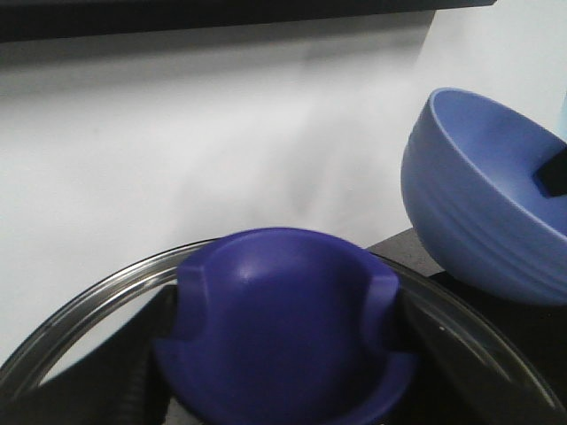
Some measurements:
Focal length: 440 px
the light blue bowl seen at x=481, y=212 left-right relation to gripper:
right
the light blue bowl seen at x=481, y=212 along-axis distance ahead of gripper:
3.8in
